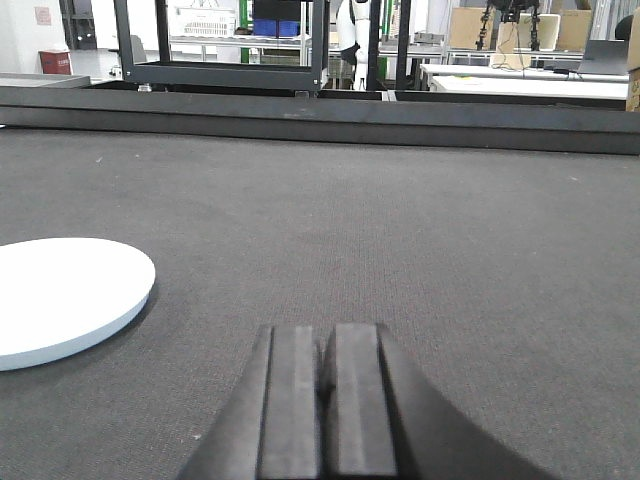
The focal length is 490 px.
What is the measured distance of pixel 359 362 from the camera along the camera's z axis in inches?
3.83

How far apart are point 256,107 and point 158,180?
30.8 centimetres

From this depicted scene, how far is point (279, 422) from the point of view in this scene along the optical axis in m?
0.081

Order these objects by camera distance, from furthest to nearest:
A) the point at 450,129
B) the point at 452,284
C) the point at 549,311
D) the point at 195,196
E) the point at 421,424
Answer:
1. the point at 450,129
2. the point at 195,196
3. the point at 452,284
4. the point at 549,311
5. the point at 421,424

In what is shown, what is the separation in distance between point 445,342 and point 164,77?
156.7cm

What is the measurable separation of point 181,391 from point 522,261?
0.367m

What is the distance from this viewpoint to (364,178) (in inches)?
30.29

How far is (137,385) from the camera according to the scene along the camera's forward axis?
1.095ft

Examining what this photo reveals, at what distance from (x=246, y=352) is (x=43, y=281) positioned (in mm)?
205

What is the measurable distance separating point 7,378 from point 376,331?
0.328 m

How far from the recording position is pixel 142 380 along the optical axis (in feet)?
1.109

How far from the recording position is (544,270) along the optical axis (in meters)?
0.502

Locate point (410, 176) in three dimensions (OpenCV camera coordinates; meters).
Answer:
(0.145, -0.076, 0.784)

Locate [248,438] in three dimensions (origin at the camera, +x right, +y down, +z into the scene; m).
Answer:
(-0.011, 0.034, 0.078)

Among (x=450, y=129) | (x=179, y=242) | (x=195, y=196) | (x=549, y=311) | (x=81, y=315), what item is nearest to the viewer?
(x=81, y=315)

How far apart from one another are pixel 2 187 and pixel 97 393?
490 mm

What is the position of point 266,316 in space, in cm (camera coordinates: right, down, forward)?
(-4.4, 7.7, 41.3)

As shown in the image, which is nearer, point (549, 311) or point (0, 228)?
point (549, 311)

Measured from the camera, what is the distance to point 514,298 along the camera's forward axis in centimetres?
45.0

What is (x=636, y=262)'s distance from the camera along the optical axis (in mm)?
522

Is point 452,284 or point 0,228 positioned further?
point 0,228

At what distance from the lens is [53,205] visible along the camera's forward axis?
2.061ft

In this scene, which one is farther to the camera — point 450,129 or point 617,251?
point 450,129
